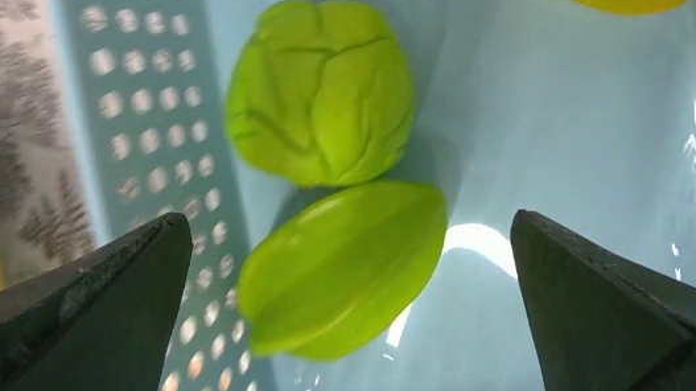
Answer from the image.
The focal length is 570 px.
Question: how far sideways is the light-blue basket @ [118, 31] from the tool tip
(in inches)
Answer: left: 3.3 inches

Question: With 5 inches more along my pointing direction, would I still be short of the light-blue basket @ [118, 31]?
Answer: no

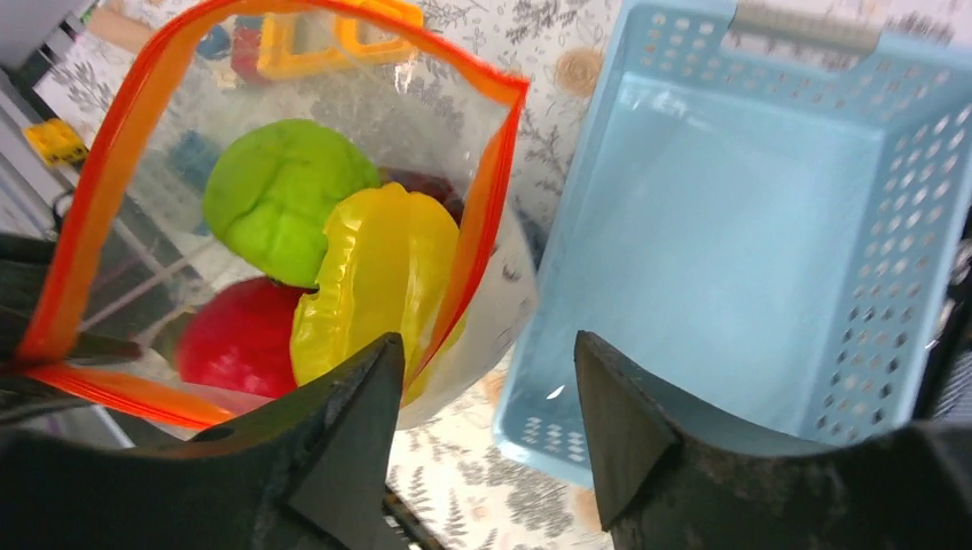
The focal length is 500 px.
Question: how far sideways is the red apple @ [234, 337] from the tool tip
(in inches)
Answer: left: 4.1 inches

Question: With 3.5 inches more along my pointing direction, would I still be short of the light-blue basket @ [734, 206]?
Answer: yes

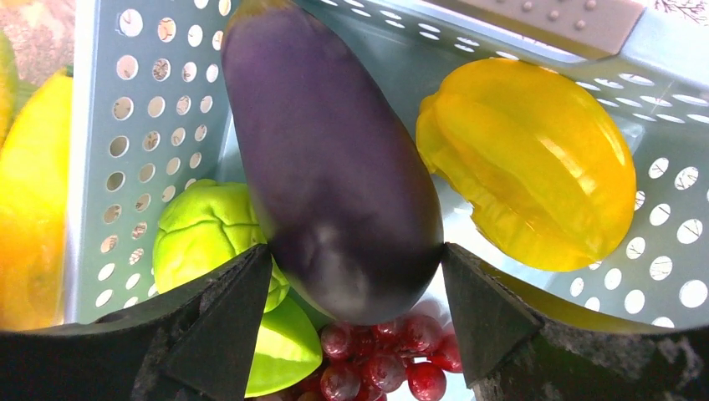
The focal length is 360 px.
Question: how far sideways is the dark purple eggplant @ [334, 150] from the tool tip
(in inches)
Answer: left: 0.3 inches

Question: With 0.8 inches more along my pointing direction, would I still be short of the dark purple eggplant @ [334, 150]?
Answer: no

